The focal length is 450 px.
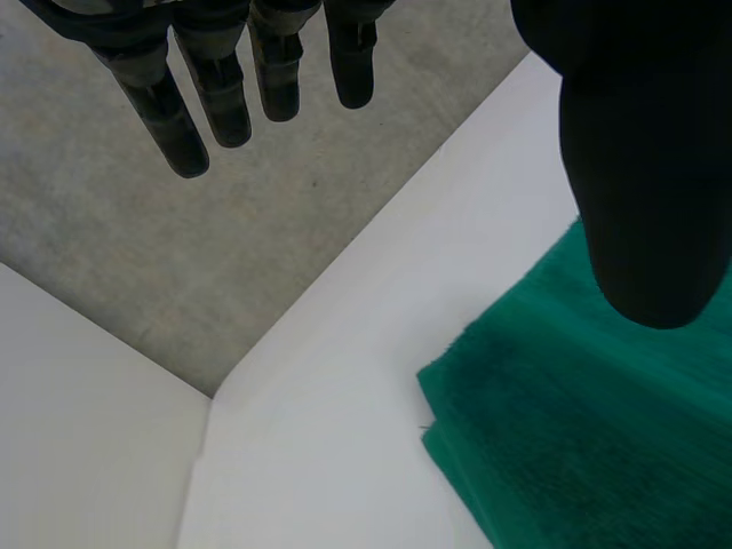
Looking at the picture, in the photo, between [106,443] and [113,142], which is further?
[113,142]

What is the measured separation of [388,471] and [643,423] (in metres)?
0.15

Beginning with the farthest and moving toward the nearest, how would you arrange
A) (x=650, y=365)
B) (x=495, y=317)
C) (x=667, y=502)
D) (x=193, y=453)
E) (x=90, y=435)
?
(x=193, y=453)
(x=90, y=435)
(x=495, y=317)
(x=650, y=365)
(x=667, y=502)

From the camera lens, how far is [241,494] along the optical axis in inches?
15.99

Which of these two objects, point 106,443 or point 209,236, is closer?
point 106,443

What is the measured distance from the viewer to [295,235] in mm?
671

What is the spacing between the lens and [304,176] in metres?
0.65

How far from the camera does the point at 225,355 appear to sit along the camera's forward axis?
70.3 centimetres

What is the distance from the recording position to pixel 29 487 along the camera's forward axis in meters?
0.38

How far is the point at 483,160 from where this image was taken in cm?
50.4

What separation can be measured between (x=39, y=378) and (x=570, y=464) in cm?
52.8

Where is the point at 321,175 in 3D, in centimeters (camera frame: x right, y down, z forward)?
(-6.6, -15.0, 65.3)

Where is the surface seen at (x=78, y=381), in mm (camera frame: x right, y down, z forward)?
(-337, 120, 520)

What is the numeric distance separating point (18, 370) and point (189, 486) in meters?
0.22

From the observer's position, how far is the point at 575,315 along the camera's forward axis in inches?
10.03

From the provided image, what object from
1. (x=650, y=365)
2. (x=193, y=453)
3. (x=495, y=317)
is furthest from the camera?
(x=193, y=453)

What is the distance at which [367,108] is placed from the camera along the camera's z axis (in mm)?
638

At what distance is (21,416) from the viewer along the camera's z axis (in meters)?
0.43

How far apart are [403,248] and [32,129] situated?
48.8 cm

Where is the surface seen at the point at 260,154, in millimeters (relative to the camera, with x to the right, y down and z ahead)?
(-149, -172, 626)

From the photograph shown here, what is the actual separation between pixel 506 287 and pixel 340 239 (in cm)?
40.0

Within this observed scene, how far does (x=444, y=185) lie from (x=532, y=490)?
0.40 metres

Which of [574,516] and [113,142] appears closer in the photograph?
[574,516]
